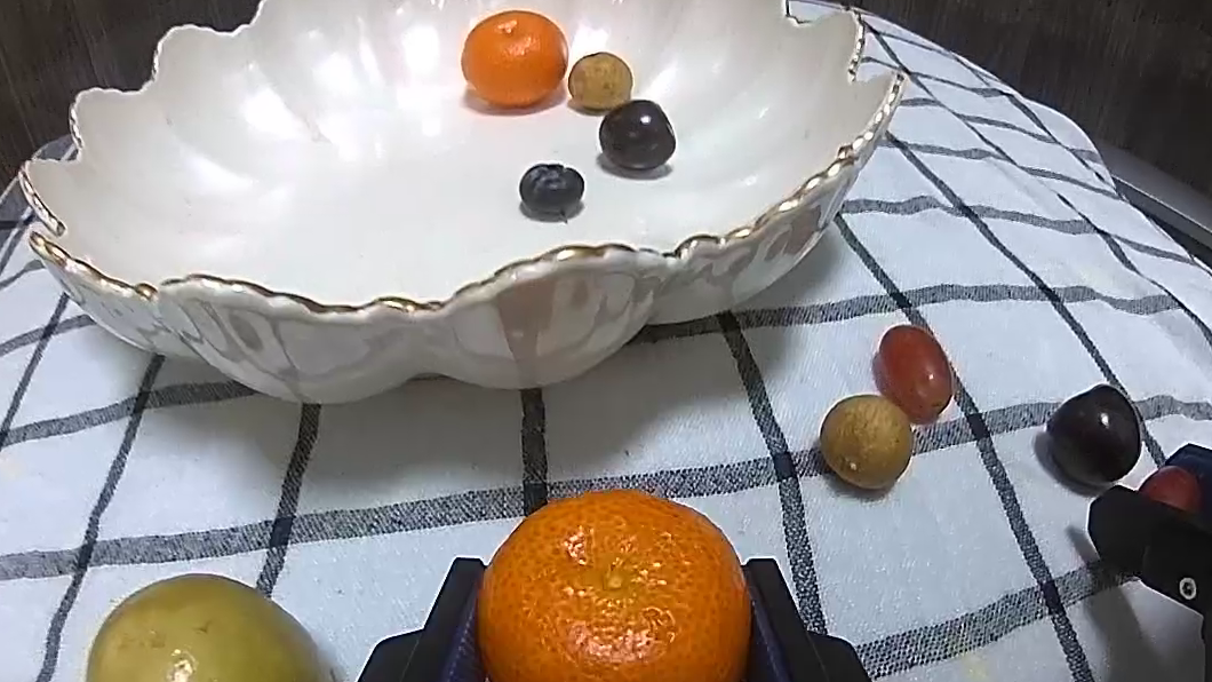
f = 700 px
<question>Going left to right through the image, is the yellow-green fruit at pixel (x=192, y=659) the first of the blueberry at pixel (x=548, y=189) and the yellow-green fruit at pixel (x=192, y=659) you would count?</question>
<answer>yes</answer>
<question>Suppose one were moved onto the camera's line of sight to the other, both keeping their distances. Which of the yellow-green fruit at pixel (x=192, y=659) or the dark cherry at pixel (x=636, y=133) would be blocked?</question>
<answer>the dark cherry</answer>
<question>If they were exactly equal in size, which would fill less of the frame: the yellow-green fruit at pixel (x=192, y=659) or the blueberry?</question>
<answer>the blueberry</answer>
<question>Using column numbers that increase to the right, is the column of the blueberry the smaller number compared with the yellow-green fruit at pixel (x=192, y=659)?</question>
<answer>no</answer>
